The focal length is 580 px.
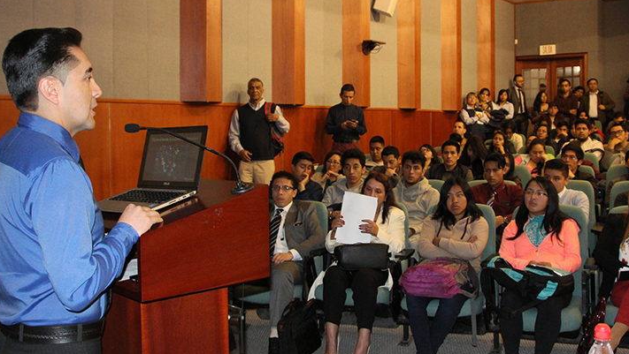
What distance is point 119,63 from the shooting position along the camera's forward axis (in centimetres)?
543

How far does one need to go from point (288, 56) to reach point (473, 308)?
15.3ft

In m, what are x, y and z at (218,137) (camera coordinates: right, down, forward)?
(-1.05, -0.44, 6.37)

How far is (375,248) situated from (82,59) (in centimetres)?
222

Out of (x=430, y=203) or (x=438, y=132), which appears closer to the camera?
(x=430, y=203)

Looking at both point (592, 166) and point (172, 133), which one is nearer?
point (172, 133)

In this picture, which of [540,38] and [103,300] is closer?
[103,300]

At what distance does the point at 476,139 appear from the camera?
5.69 metres

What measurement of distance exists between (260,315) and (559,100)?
31.0 ft

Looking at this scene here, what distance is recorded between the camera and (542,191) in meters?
3.29

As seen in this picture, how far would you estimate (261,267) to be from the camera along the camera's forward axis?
1655 millimetres

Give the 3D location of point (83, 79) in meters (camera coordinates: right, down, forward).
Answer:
(-0.57, -0.24, 1.46)

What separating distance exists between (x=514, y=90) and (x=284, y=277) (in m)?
8.97

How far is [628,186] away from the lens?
4.20 meters

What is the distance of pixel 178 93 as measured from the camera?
5.96 meters

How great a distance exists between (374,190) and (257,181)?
262 centimetres

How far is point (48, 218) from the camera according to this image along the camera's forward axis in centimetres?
129

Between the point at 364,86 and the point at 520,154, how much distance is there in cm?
282

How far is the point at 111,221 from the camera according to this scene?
164 cm

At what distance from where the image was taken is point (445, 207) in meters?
3.58

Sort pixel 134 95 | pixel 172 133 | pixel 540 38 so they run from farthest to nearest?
pixel 540 38
pixel 134 95
pixel 172 133

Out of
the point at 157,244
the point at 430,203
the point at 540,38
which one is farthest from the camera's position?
the point at 540,38

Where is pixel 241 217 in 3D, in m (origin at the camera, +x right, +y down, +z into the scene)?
(-0.20, 0.11, 1.60)
